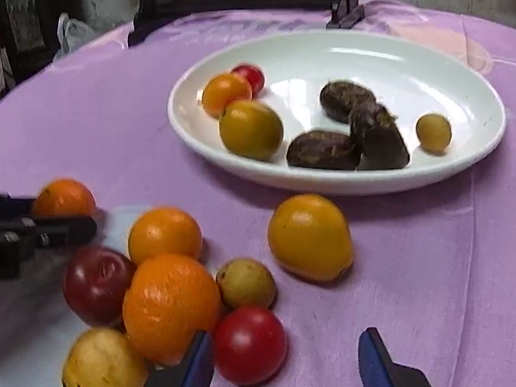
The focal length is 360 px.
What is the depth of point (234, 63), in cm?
31.1
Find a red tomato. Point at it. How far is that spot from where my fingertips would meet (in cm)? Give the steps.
Where the fingertips would meet: pixel (292, 346), depth ≈ 12.9 cm
Red tomato: pixel (250, 345), depth ≈ 13.1 cm
Forward = object depth − fingertip depth = 13.1 − 12.9 = 0.2 cm
Right of the fingertips ≈ -1.6 cm
Down from the fingertips ≈ 0.0 cm
Distance = √(forward² + right² + down²) = √(0.2² + (-1.6)² + 0.0²) = 1.6 cm
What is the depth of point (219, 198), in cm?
21.9
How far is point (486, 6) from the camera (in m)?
0.75
